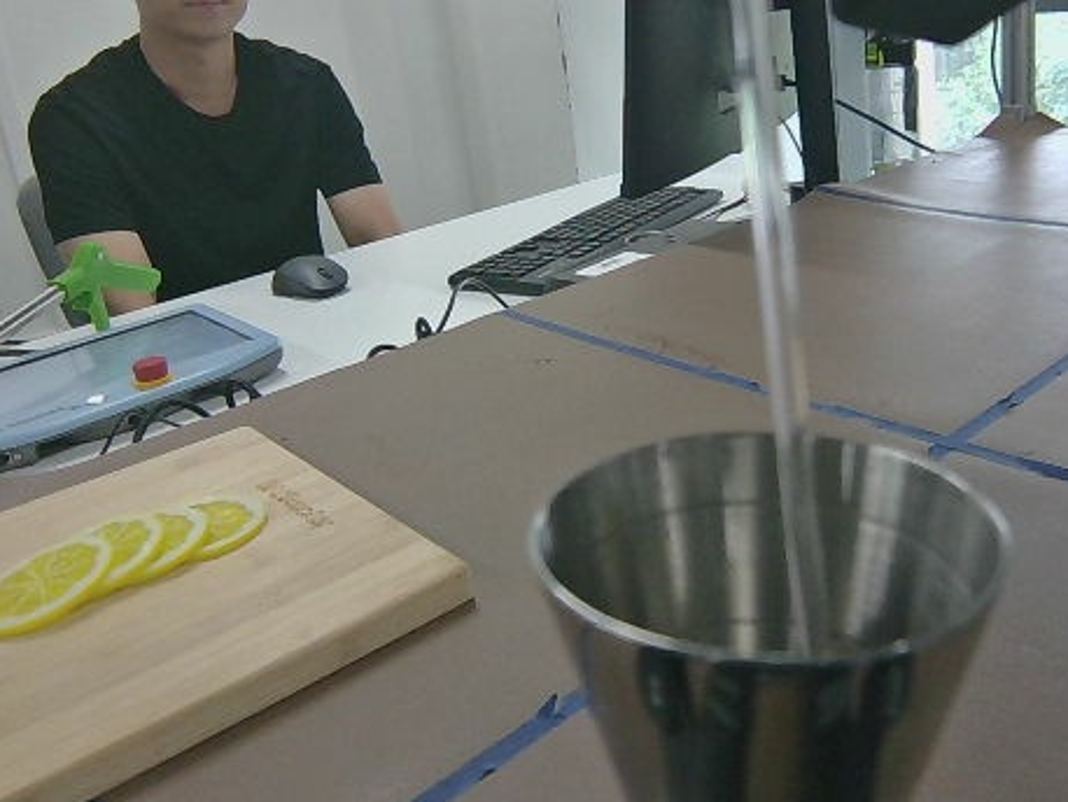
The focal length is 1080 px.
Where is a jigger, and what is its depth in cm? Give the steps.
Position in the image: (759, 747)
Edge pixels: (567, 645), (973, 645)
Size in the image = 973 - 567 = 406 px
True size ~ 4.1 cm
Depth = focal length * true size / size in the image = 1080 * 4.1 / 406 = 10.9 cm
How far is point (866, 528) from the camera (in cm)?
13.2
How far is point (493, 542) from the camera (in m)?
0.51
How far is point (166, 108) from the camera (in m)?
1.47
